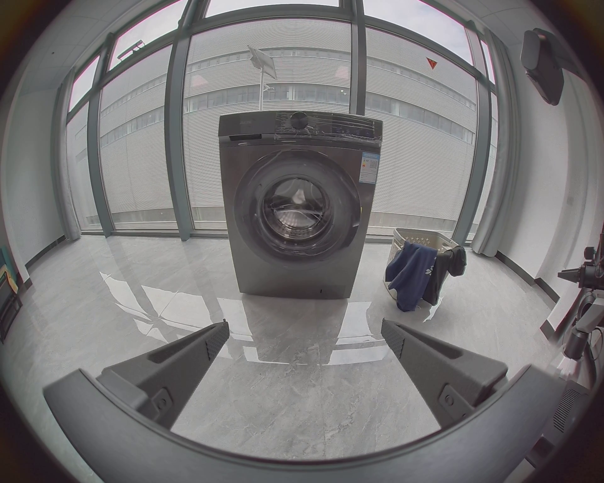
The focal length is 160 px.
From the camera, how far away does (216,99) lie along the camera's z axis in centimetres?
96.8

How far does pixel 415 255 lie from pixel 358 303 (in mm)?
379

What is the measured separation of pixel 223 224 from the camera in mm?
1466

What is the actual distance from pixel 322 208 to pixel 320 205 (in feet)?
0.055

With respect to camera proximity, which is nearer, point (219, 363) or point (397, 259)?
point (219, 363)

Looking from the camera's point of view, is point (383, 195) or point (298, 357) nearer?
point (298, 357)

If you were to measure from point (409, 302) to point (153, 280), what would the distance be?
154.2 cm

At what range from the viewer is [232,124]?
470 millimetres

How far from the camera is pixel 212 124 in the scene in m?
1.059

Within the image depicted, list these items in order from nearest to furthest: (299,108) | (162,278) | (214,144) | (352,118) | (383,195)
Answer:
(352,118), (162,278), (299,108), (214,144), (383,195)

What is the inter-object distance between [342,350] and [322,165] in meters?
0.717

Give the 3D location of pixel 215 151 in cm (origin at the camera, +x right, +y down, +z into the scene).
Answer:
(-71.4, -75.3, 116.5)

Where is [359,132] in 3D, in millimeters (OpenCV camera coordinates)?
(193, -368, 472)

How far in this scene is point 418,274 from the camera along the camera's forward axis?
2.161ft

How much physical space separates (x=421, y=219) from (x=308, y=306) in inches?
58.55

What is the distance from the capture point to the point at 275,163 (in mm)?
539

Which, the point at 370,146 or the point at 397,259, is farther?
the point at 397,259

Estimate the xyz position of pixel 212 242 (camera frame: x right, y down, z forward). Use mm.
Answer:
(-810, 9, 1374)

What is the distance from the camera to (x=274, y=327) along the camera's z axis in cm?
67.4

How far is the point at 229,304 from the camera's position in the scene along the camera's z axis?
77.5 centimetres

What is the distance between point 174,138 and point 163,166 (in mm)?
312

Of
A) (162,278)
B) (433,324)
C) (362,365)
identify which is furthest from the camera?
(162,278)

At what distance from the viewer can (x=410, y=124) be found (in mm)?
1059
